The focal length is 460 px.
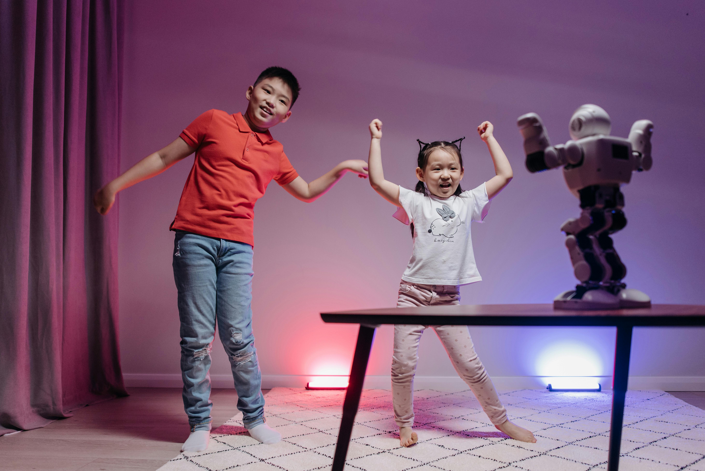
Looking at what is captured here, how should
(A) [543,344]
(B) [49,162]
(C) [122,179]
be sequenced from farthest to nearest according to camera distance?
1. (A) [543,344]
2. (B) [49,162]
3. (C) [122,179]

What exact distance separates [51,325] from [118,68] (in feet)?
4.29

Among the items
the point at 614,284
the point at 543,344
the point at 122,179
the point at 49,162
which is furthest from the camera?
the point at 543,344

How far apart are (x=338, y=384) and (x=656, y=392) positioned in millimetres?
1490

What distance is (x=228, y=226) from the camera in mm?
1402

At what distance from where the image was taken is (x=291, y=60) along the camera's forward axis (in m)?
2.35

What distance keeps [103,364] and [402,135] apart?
5.75 ft

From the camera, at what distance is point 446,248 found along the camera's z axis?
1474 millimetres

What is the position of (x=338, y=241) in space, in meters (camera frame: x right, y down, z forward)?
(-0.07, 0.03, 2.28)

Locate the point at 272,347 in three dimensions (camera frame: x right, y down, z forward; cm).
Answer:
(-39, 54, 223)

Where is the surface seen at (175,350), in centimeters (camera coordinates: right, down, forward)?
(-85, 56, 221)

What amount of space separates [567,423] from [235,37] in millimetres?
2265

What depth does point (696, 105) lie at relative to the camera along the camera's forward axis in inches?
92.7

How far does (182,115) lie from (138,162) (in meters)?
1.01

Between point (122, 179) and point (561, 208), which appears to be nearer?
point (122, 179)

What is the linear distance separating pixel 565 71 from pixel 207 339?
7.08 feet

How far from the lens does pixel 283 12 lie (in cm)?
237

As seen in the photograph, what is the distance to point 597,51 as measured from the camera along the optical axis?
2369 mm

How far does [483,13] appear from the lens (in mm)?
2375

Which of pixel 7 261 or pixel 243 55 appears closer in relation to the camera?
pixel 7 261

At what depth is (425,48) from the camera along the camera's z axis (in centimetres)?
237

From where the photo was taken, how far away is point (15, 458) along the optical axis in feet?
4.04
